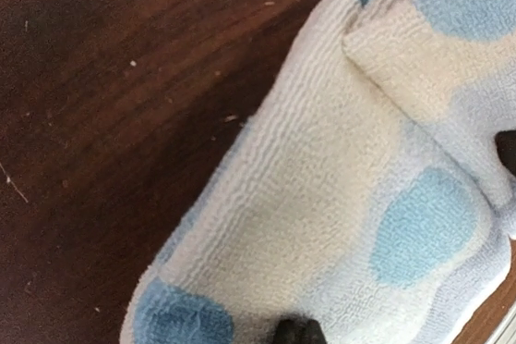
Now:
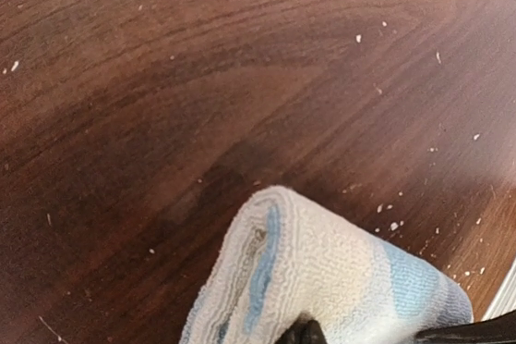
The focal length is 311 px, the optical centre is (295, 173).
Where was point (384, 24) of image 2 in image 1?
out of view
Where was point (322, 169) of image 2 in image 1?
hidden
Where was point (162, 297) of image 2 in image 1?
[138, 126]
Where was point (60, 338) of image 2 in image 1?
[9, 180]
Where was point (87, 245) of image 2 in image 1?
[60, 53]
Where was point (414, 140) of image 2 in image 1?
hidden
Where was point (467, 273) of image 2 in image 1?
out of view
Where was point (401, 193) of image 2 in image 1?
hidden
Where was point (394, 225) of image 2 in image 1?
hidden
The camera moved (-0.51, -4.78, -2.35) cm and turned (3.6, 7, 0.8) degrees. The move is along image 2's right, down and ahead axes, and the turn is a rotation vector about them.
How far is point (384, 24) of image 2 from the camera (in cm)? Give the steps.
Match in image 1: out of view, so can't triangulate
Depth ≈ 13.6 cm
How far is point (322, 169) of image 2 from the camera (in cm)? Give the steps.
Match in image 1: hidden, so can't triangulate
Depth ≈ 12.2 cm
